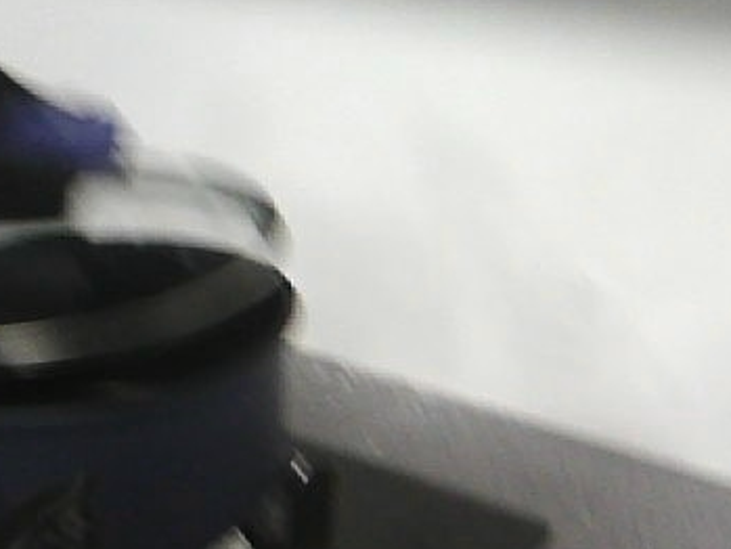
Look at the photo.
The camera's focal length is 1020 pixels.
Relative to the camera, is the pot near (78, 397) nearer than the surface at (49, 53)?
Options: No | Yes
Yes
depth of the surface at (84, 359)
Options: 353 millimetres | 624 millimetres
353 millimetres
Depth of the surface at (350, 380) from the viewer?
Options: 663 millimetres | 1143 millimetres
663 millimetres
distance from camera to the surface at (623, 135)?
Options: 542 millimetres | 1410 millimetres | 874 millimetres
542 millimetres
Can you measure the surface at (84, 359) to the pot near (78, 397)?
14 millimetres
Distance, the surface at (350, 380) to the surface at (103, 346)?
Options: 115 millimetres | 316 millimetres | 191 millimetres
316 millimetres
